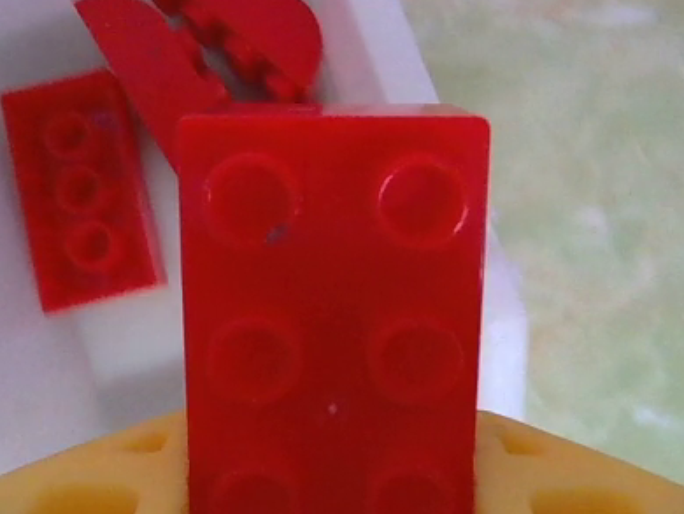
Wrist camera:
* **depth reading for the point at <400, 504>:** 6.9 centimeters
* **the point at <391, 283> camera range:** 6.4 centimeters
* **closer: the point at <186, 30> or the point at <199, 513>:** the point at <199, 513>
